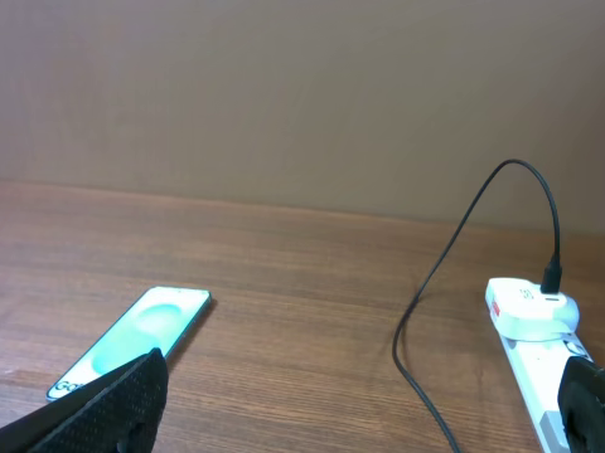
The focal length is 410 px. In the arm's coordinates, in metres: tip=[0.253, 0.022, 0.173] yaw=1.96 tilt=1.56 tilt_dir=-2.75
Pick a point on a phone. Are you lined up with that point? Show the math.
Phone: pixel (154, 325)
Going straight down, the gripper lands: below the picture
Offset right in the picture ≈ -0.184 m
Offset up in the picture ≈ 0.227 m
Picture right, in the arm's axes = (cos(yaw), sin(yaw)) = (cos(1.96), sin(1.96)) = (-0.379, 0.925)
Picture up, in the arm's axes = (-sin(yaw), cos(yaw)) = (-0.925, -0.379)
Move = offset right × picture right + offset up × picture up = -0.184 × (-0.379, 0.925) + 0.227 × (-0.925, -0.379) = (-0.140, -0.256) m
New position = tip + move = (0.253, 0.022) + (-0.140, -0.256) = (0.113, -0.234) m
Length of the move = √((-0.140)² + (-0.256)²) = 0.292 m
Lined up (within 0.02 m)? 0.292 ≥ 0.02, so no
